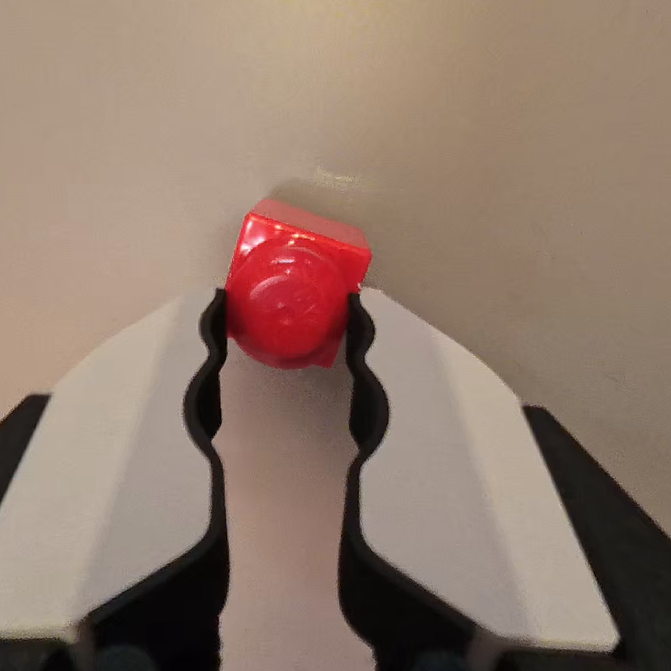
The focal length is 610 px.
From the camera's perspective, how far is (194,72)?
6.96 inches

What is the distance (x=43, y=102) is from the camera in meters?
0.176

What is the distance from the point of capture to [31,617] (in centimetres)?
6.0

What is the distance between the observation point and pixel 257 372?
0.204 m

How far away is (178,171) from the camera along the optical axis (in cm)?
18.4

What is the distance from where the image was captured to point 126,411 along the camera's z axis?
0.288 ft
